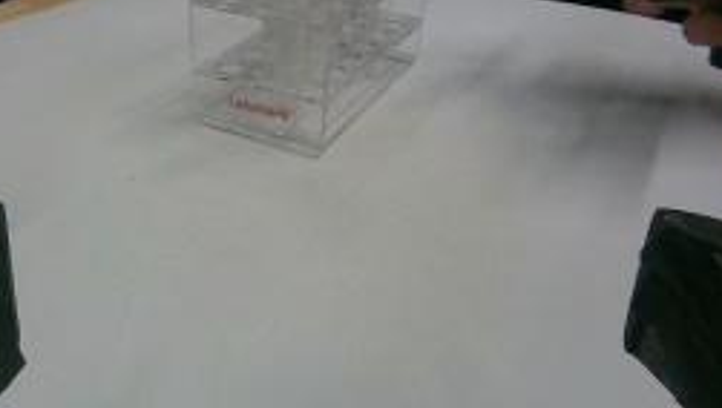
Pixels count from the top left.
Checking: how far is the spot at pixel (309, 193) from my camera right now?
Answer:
That's 300 millimetres.
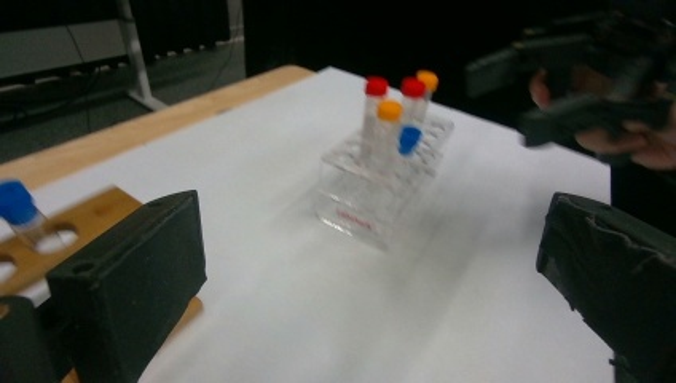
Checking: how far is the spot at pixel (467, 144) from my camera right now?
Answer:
That's 506 millimetres.
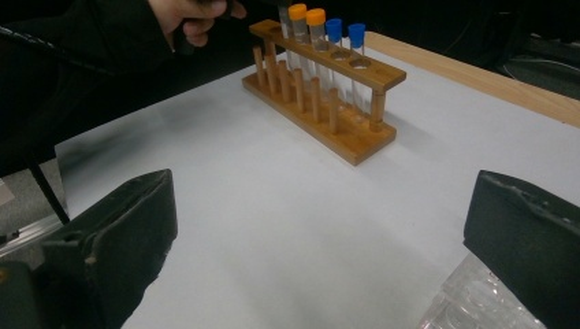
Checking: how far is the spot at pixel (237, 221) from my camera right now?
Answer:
That's 287 millimetres.
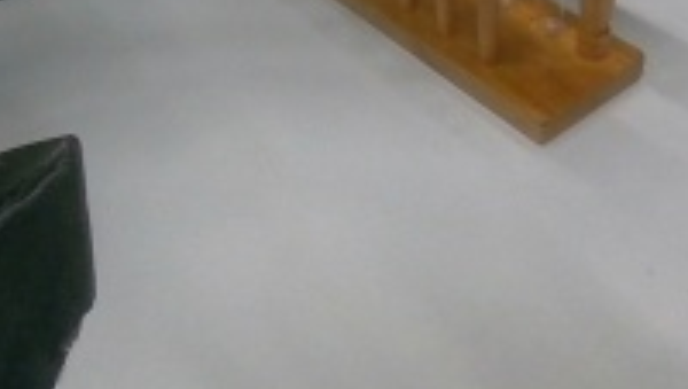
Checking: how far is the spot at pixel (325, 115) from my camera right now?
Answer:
That's 349 millimetres.
